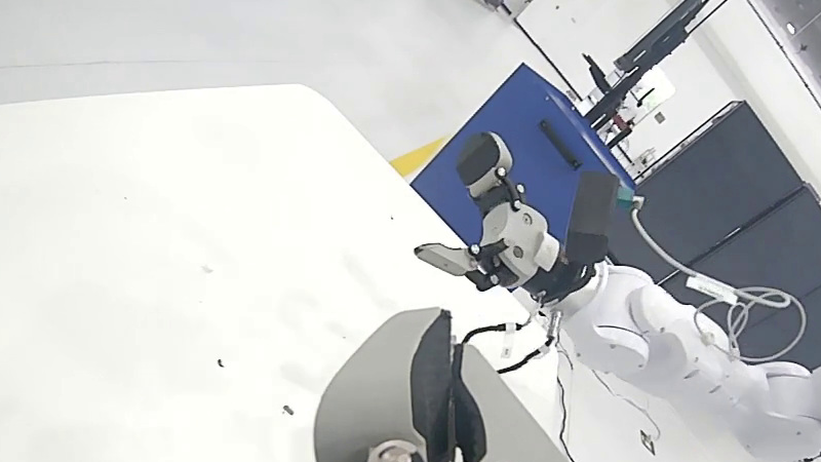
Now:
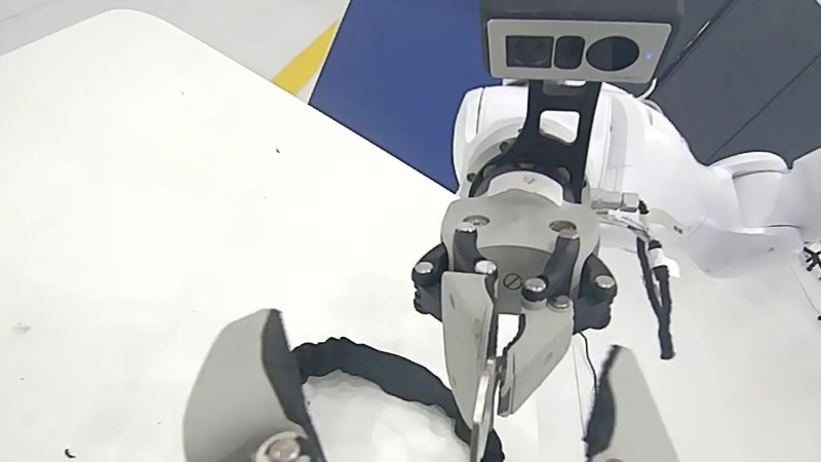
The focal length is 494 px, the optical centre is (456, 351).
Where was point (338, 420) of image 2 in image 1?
hidden
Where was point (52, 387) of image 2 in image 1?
[216, 317]
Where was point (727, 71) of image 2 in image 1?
[749, 272]
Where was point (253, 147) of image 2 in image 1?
[376, 209]
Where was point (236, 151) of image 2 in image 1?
[364, 208]
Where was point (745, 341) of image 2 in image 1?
out of view
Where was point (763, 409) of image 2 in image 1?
out of view
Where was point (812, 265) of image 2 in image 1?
out of view
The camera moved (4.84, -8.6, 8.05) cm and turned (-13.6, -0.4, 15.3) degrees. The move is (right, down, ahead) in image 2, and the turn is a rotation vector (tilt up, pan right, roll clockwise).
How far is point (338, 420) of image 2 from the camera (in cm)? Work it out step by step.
In image 1: hidden, so can't triangulate
Depth ≈ 38.3 cm
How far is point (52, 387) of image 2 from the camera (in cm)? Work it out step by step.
In image 1: (216, 317)
Lens distortion: too large to triangulate
Depth ≈ 28.5 cm
